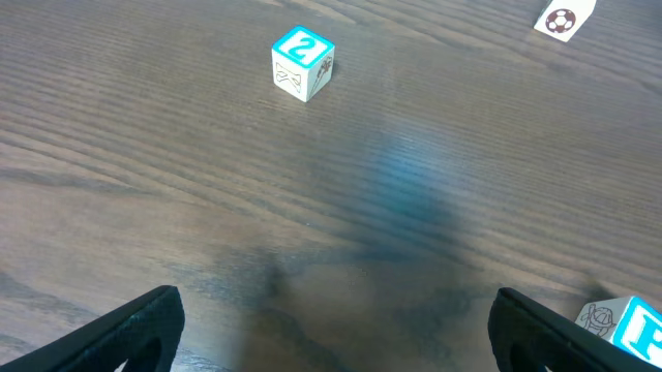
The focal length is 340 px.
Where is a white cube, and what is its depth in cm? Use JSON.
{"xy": [302, 52], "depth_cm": 20.6}
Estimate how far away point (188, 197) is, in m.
0.190
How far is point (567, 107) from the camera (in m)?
0.252
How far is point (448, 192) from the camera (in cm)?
20.8
